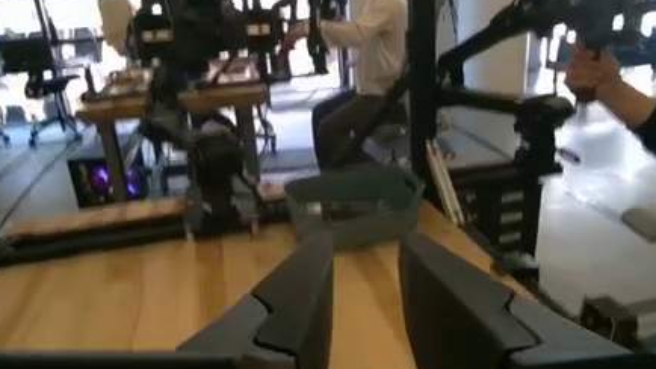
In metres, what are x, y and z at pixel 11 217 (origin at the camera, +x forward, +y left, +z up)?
(3.179, 2.078, -0.212)

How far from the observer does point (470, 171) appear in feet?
3.052

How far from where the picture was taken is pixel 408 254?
0.097 m

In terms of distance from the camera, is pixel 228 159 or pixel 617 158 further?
pixel 617 158

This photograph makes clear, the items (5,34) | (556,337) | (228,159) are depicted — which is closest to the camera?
(556,337)

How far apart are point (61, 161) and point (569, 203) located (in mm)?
3888

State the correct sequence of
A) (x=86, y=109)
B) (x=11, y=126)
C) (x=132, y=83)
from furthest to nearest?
(x=11, y=126) → (x=132, y=83) → (x=86, y=109)

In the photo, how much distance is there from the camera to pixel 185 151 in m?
0.797

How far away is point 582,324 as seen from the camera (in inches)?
20.02

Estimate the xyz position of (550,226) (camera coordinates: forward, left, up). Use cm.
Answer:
(252.9, -114.9, -21.2)

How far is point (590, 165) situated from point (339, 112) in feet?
5.965

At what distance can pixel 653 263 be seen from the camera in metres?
2.135

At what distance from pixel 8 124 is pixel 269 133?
2.740 m

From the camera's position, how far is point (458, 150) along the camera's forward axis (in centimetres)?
358.4

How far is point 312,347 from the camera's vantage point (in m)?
0.070

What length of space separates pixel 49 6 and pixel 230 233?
4505mm

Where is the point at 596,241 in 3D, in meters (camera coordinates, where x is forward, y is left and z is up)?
(2.349, -1.285, -0.270)

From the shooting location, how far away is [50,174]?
3.863 meters

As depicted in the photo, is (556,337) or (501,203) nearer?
(556,337)

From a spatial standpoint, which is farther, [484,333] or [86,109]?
[86,109]

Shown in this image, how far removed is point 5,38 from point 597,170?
4.866 meters

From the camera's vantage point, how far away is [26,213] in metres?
3.183

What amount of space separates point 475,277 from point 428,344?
0.049 ft
